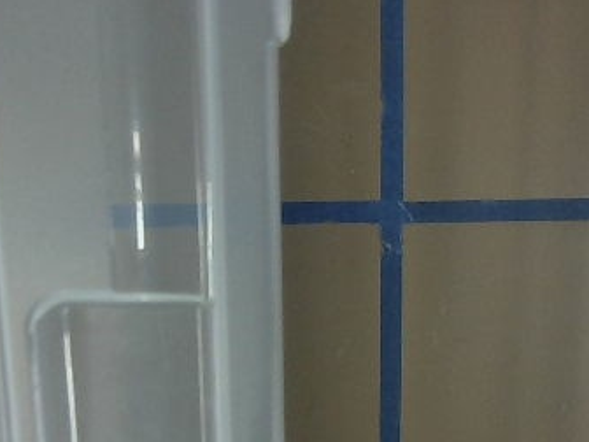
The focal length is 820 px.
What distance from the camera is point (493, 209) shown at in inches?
14.28

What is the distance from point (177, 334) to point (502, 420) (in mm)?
158

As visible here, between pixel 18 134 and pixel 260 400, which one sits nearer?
pixel 260 400

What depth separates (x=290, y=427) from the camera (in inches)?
14.91

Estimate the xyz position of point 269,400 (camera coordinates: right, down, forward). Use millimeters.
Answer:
(-7, 47, 214)

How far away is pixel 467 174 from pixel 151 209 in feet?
0.46

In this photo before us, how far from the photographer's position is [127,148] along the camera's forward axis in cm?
35.7

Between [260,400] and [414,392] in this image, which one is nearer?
[260,400]

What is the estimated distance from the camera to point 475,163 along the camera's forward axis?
0.36 metres

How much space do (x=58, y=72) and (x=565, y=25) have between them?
0.22 metres

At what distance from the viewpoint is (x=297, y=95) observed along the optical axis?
35.4cm

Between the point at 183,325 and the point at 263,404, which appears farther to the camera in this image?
the point at 183,325

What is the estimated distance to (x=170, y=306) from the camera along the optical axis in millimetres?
369

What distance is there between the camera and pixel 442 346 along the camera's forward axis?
37.3 cm

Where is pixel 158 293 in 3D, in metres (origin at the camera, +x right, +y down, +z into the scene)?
(-0.061, 0.033, 0.368)

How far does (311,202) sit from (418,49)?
8.0 cm

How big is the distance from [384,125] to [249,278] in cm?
16.5

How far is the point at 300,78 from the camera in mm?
353

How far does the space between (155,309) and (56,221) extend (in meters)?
0.06

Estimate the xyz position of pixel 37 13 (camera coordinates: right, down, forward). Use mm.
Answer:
(-105, -85, 348)

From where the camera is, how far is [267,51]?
0.21 m
